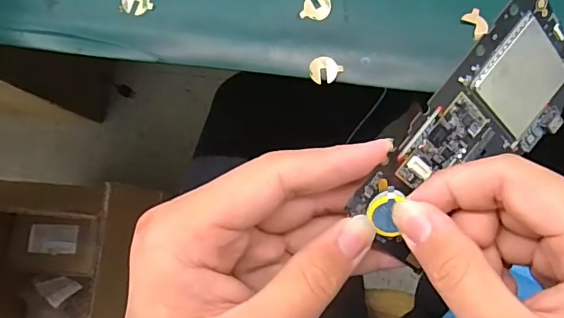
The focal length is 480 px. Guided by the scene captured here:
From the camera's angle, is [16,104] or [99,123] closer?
[99,123]

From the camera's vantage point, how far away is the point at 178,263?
0.554 feet

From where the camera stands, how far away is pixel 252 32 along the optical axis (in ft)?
1.015

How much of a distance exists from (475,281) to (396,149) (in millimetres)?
58

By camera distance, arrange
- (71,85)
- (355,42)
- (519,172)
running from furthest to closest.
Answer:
(71,85) > (355,42) > (519,172)

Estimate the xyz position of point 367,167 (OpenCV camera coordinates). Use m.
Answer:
(0.034, 0.003, 0.189)

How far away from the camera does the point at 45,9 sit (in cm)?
34.1

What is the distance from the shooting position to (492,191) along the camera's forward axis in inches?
6.83

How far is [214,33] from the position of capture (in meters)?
0.314

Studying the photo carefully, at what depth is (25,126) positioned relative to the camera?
1.197 metres

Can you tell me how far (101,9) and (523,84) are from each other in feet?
0.891

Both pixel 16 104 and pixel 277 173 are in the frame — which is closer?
pixel 277 173

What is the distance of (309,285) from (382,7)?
7.42 inches

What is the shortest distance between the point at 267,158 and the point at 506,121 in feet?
0.354

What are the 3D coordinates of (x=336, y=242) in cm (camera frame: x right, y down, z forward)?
(2.2, 3.3, 19.1)

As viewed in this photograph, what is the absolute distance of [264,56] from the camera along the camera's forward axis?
304 mm

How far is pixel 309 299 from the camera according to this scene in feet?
0.581

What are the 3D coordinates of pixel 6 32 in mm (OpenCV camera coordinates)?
(-189, -88, 348)

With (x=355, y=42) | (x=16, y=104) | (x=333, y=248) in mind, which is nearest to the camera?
(x=333, y=248)

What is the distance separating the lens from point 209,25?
0.315 m

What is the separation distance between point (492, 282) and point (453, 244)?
19 mm

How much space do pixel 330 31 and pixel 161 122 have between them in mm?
890

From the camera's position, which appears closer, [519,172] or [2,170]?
[519,172]
